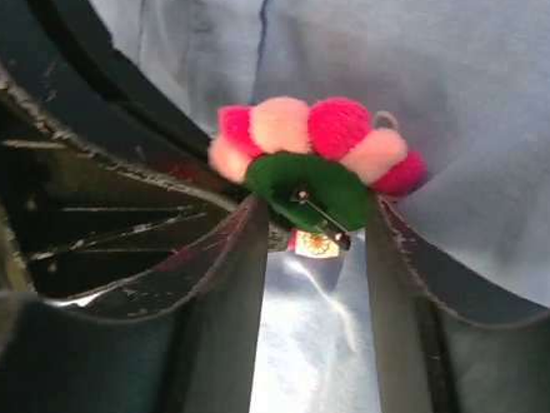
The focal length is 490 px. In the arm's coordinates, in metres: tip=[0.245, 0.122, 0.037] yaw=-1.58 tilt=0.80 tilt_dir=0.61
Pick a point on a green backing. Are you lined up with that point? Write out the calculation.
Green backing: pixel (303, 183)
Going straight down, the gripper lands at: (315, 202)
Offset right in the image ≈ -0.002 m
Offset up in the image ≈ 0.007 m
Image right, in the arm's axes = (cos(yaw), sin(yaw)) = (cos(-1.58), sin(-1.58)) = (-0.009, -1.000)
Image up, in the arm's axes = (-sin(yaw), cos(yaw)) = (1.000, -0.009)
Move = offset right * image right + offset up * image up = -0.002 * (-0.009, -1.000) + 0.007 * (1.000, -0.009) = (0.007, 0.002) m
New position = tip + move = (0.245, 0.122) + (0.007, 0.002) = (0.252, 0.124) m
Length of the move = sqrt(0.007^2 + 0.002^2) = 0.007 m
Lined up (within 0.02 m)? 0.007 < 0.02, so yes
